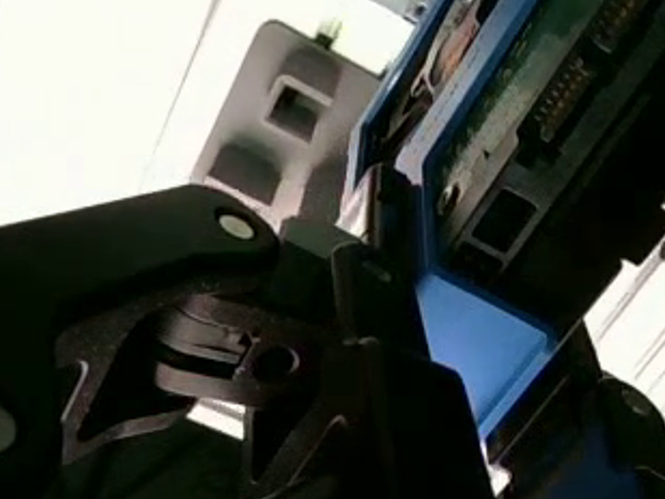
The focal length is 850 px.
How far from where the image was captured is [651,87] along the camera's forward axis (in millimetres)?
121

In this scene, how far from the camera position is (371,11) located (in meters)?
0.459

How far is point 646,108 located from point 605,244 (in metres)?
0.022

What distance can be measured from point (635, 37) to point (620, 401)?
0.174ft

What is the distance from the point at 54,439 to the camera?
0.236 feet

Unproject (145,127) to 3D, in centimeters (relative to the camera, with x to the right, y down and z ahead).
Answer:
(-10.5, -6.8, 49.9)

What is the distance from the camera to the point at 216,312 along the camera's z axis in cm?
10.7

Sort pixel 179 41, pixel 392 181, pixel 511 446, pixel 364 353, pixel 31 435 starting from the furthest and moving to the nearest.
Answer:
1. pixel 179 41
2. pixel 392 181
3. pixel 511 446
4. pixel 364 353
5. pixel 31 435

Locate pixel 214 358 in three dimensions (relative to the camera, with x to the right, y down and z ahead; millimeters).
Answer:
(-15, 14, 110)

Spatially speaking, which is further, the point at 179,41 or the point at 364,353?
the point at 179,41

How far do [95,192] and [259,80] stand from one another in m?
0.124

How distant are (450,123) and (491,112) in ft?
0.045

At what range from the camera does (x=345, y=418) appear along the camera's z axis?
9.3 centimetres

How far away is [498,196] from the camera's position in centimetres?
13.2

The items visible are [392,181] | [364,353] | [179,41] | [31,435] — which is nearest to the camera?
[31,435]

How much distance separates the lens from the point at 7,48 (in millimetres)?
484

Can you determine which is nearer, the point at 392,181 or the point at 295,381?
the point at 295,381

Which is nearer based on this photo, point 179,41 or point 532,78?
point 532,78

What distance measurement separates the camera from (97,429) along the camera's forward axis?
9.9 cm

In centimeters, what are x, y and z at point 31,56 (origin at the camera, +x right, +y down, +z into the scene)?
(-16.3, -10.4, 48.5)

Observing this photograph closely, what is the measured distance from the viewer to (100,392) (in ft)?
0.332

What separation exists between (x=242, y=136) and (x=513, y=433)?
0.378 meters

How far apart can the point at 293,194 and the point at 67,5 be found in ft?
0.509
